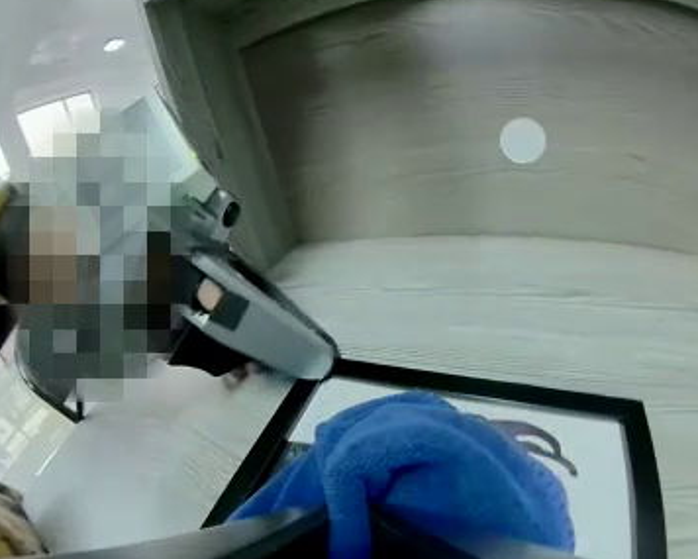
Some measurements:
From the camera, how far is point column 565, row 246?
a) 6.7 centimeters b) 30.2 centimeters c) 64.2 centimeters d) 14.2 centimeters
b
i need the depth for point column 555, row 224
a) 31.9 centimeters b) 49.0 centimeters
a
Give the depth of the cloth at column 414, row 463 relative to the camera.
a) 24.7 centimeters b) 5.3 centimeters c) 14.8 centimeters d) 8.8 centimeters
d
I'm trying to tell which is farther from the camera, point column 502, row 397 or point column 397, row 503.
a) point column 502, row 397 b) point column 397, row 503
a
camera distance: point column 265, row 179 less than point column 608, row 363?
a) Yes b) No
b
